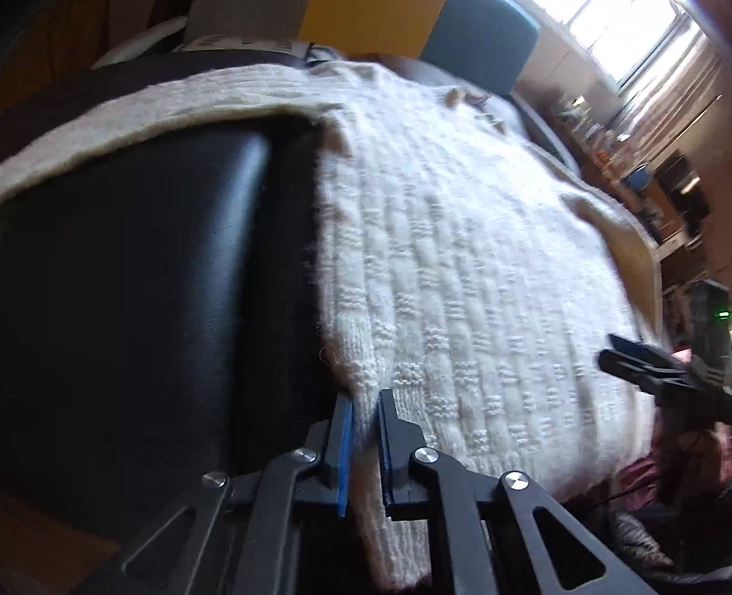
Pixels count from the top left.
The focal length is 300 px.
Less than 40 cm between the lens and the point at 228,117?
Yes
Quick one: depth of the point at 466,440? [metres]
The point at 466,440 sits about 0.127 m away.
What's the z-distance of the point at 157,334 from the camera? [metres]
That's 0.116 m.
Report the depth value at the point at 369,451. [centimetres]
Looks like 10.3 cm.
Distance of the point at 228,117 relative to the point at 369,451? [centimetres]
Roughly 25.7 cm.
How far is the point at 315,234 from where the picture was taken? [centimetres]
I'd say 15.9 cm.
